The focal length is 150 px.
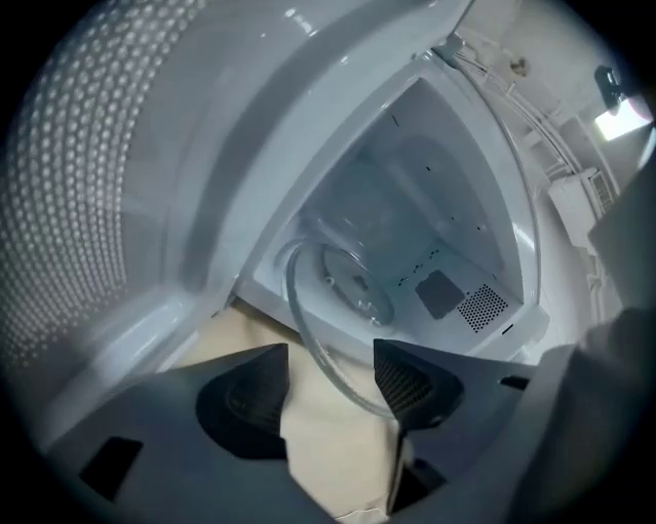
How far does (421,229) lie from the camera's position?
32.2cm

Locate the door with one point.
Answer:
(72, 184)

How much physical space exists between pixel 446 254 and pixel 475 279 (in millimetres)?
98

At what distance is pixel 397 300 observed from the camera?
34.4cm

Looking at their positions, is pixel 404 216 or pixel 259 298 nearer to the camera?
pixel 259 298

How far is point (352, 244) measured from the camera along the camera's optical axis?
362mm

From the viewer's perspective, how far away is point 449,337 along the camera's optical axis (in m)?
0.201

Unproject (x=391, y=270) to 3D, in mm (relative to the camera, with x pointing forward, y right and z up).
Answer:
(380, 164, -21)

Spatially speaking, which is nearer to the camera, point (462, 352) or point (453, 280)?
point (462, 352)

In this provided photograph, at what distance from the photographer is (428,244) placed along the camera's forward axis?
13.32 inches

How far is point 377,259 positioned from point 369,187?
6.81 inches

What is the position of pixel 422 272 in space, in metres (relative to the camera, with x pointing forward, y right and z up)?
(0.330, 0.222, -0.024)

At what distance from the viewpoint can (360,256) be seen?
1.226ft

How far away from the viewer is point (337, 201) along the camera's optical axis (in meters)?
0.324

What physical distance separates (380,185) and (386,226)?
0.092 m

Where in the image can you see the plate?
[349,275]

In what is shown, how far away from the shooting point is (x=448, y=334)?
0.205 meters

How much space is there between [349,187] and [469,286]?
0.990ft

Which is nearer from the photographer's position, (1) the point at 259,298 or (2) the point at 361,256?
(1) the point at 259,298
